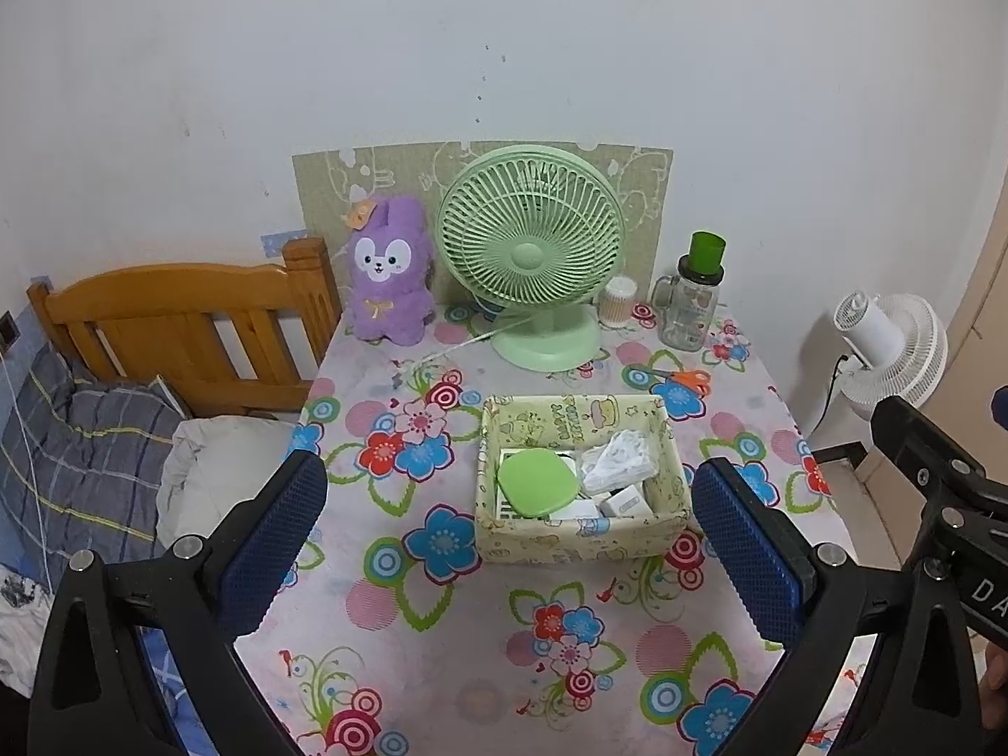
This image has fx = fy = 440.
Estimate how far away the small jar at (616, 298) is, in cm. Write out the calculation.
Real size ≈ 8.9 cm
Opposite edges: (609, 327), (623, 275)
Size in pixels = √((623 - 609)² + (327 - 275)²) = 54 px
Distance from the camera = focal length · real size / size in pixels = 440 · 8.9 / 54 = 72.5 cm
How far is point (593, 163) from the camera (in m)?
0.629
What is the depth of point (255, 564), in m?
0.070
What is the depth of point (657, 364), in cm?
64.2
